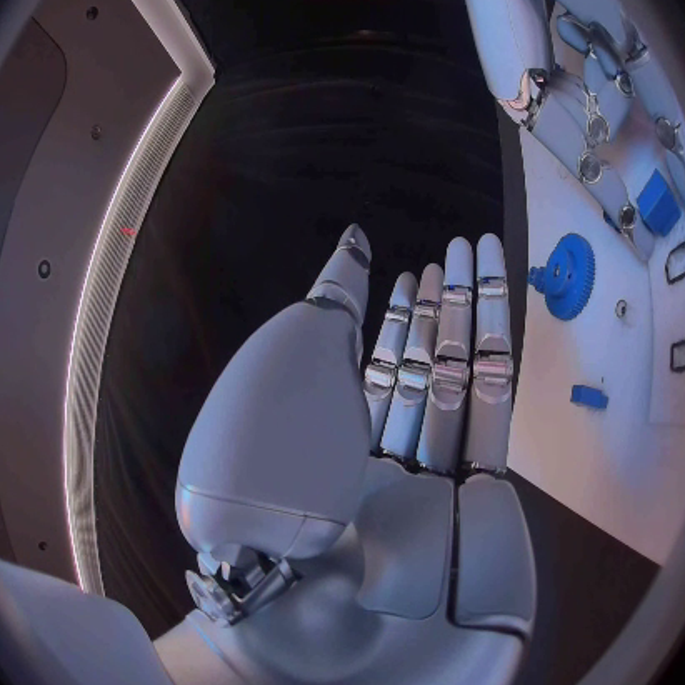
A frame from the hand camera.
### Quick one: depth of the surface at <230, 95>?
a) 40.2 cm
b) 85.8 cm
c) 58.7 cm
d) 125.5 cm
b) 85.8 cm

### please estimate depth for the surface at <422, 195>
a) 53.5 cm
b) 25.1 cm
a) 53.5 cm

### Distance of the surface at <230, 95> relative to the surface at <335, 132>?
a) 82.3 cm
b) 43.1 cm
a) 82.3 cm

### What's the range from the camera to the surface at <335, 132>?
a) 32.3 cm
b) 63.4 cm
b) 63.4 cm

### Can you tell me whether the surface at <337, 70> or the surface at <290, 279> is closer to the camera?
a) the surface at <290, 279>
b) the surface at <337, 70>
a) the surface at <290, 279>

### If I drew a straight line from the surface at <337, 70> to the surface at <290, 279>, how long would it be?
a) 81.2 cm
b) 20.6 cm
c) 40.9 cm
a) 81.2 cm

